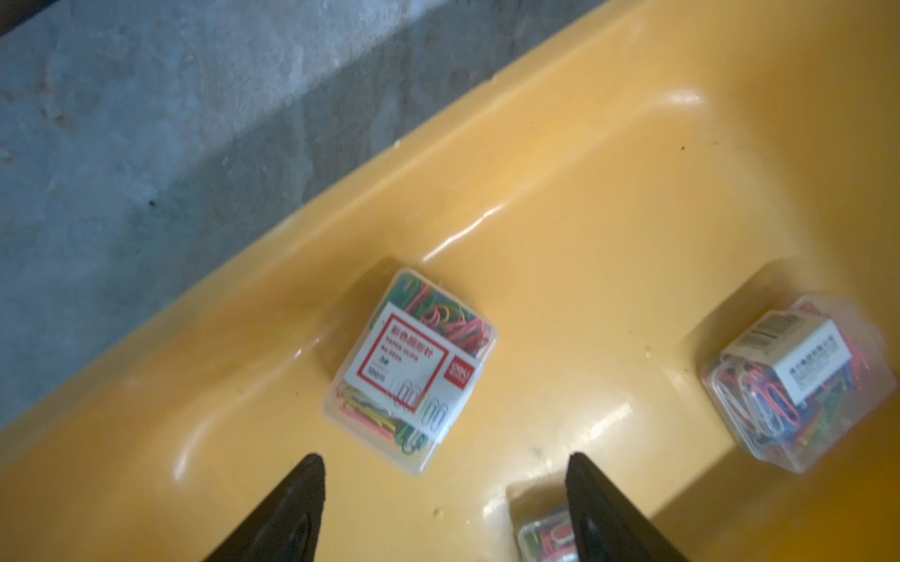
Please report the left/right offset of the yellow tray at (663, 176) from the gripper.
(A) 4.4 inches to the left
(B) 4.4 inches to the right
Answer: (B) 4.4 inches to the right
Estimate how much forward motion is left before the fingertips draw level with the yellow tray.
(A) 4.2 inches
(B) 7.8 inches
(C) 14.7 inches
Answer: (A) 4.2 inches
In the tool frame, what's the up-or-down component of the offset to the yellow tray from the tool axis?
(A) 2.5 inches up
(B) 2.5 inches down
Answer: (A) 2.5 inches up
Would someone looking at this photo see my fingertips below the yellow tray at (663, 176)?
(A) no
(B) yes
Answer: (B) yes
